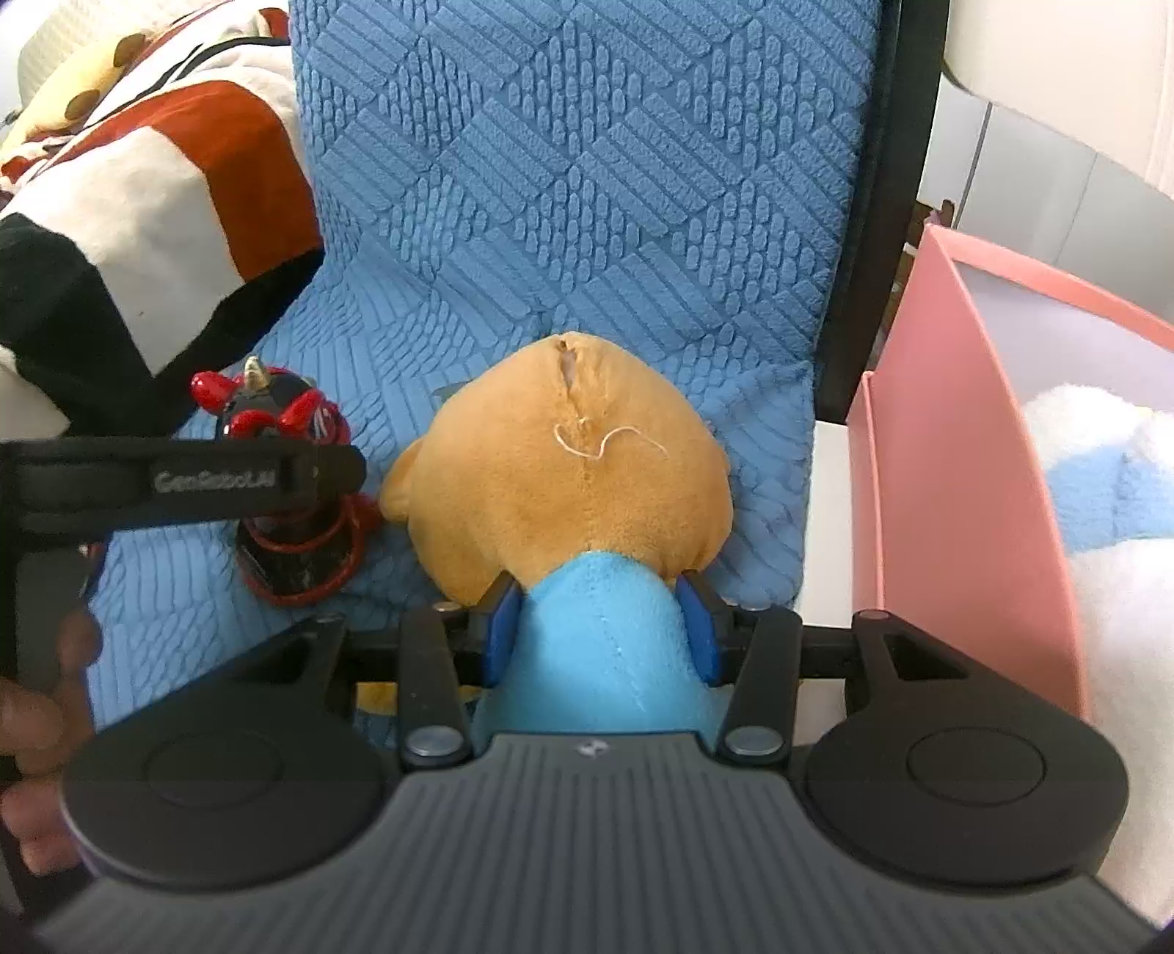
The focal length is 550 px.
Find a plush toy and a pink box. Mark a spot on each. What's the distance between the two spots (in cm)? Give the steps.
Plush toy: pixel (569, 468), depth ≈ 13.4 cm
Pink box: pixel (955, 534), depth ≈ 12.6 cm
Offset in the image plane ≈ 10.7 cm
Depth offset = 13.4 − 12.6 = 0.8 cm
Distance = √(offset in the image plane² + depth offset²) = √(10.7² + 0.8²) = 10.7 cm
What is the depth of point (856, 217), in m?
0.212
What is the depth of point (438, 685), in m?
0.070
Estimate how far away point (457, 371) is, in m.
0.291
